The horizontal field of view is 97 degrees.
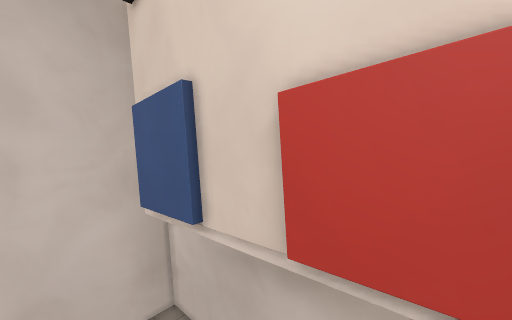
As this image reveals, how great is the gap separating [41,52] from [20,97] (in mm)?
247

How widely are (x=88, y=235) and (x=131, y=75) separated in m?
0.961

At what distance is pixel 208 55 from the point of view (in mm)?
427

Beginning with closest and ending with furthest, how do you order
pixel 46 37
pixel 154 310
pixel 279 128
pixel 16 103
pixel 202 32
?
pixel 279 128, pixel 202 32, pixel 16 103, pixel 46 37, pixel 154 310

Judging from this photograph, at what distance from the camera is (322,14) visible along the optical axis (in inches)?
10.52

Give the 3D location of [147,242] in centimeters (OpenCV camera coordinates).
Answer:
(-69.8, 53.0, 145.5)

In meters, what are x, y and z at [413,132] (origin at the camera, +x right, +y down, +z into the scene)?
(0.135, -0.024, 0.194)

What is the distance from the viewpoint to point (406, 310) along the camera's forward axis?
0.239 m

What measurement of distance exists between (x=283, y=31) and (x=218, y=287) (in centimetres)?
123.6

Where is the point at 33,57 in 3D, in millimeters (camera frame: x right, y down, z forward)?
(-1073, -494, 1092)

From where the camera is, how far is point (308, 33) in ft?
0.924

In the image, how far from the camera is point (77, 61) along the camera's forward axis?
1.213 metres

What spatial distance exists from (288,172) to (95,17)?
159.1cm

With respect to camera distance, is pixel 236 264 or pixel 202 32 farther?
pixel 236 264

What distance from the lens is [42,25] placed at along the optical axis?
1.116 m

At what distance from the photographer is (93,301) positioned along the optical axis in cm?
124.7

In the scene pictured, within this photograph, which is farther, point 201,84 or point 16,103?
point 16,103

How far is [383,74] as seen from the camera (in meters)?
0.206

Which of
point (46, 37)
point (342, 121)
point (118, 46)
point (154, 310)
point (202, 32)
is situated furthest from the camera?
point (154, 310)

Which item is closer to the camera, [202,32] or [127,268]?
[202,32]

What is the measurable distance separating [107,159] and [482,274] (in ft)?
5.027

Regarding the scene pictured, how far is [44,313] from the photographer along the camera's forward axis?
3.627 feet

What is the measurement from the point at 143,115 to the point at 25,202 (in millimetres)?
962
